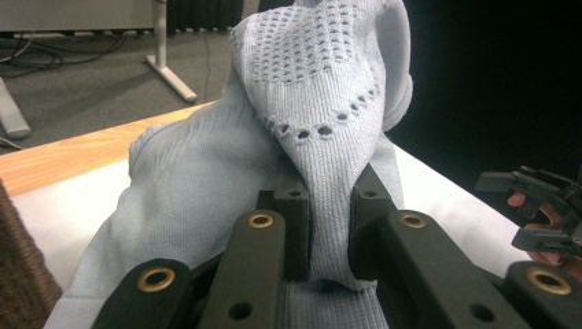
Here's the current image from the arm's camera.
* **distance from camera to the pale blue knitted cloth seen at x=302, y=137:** 94 mm.
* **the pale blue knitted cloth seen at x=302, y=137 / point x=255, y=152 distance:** 24 mm.
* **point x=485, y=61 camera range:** 683 mm.
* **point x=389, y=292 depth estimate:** 72 mm.
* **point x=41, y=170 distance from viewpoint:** 367 mm.
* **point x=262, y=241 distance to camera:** 66 mm.
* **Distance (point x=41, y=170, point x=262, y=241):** 428 mm.
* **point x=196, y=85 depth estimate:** 1772 mm.
